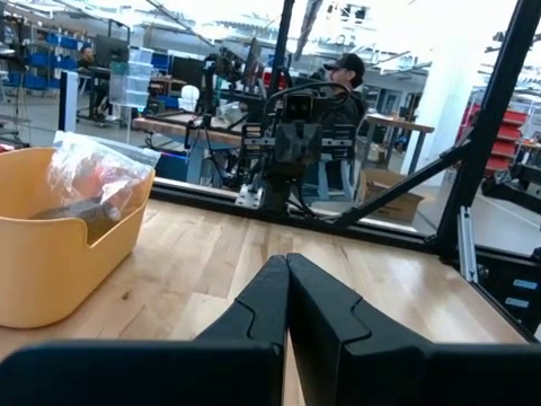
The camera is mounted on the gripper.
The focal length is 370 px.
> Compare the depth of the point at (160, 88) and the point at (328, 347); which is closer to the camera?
The point at (328, 347)
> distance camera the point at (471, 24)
4.14 meters
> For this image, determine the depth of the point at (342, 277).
0.58 meters
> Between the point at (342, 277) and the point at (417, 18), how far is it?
4.90 meters
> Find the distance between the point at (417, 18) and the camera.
4.53 meters
